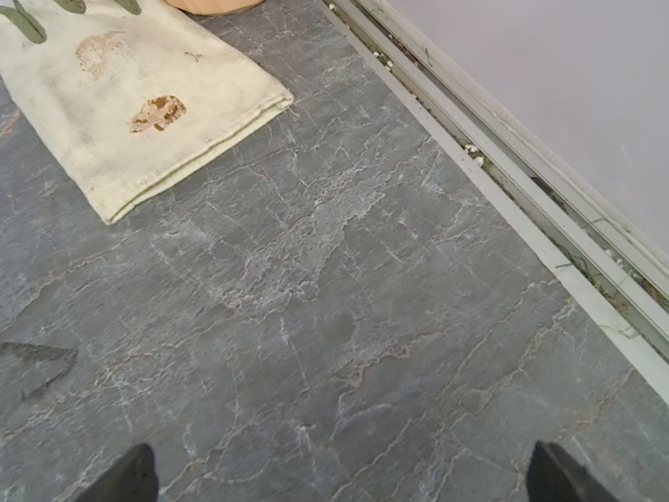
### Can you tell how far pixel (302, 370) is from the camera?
approx. 0.19 m

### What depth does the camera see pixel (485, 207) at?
approx. 0.23 m

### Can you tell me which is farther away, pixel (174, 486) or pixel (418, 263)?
pixel (418, 263)

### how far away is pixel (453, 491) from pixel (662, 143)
approx. 0.17 m

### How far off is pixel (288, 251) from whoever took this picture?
approx. 0.22 m

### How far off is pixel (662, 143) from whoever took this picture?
approx. 0.20 m

